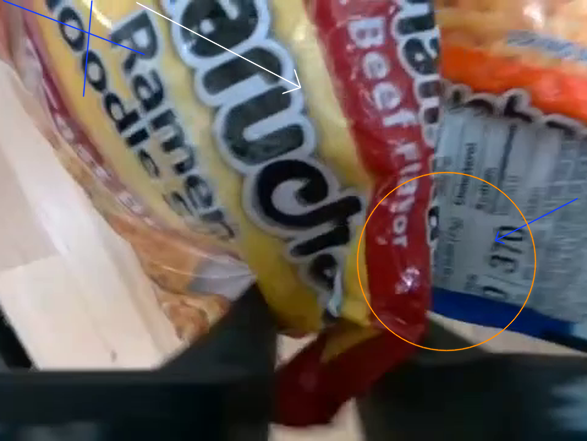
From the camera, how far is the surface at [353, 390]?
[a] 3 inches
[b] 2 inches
[a] 3 inches

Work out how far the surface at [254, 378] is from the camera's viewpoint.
2 inches

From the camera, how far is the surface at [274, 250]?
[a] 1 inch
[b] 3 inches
[b] 3 inches

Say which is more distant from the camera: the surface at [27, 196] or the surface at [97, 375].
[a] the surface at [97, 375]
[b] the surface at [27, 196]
[b] the surface at [27, 196]

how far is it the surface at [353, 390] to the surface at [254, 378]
1 inch

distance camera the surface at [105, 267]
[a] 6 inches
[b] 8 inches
[a] 6 inches

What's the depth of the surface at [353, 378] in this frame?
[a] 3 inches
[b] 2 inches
[a] 3 inches

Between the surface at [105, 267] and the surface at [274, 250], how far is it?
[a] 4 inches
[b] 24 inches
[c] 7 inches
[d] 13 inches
[a] 4 inches

